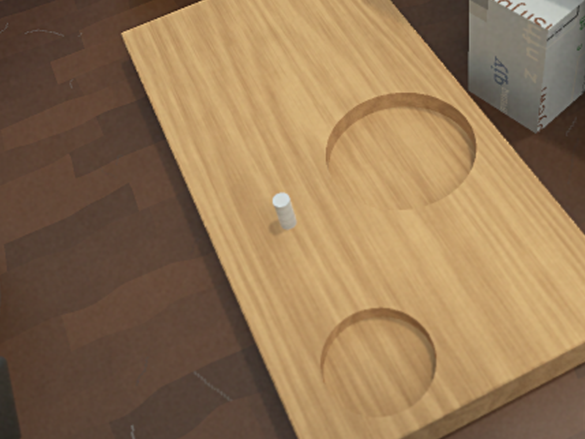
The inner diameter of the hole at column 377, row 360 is 1.2 inches.
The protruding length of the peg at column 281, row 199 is 0.5 inches.
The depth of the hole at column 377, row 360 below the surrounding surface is 0.2 inches.
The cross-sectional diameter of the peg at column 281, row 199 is 0.2 inches.
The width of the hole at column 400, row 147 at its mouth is 1.9 inches.
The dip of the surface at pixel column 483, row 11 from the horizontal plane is 90 deg.
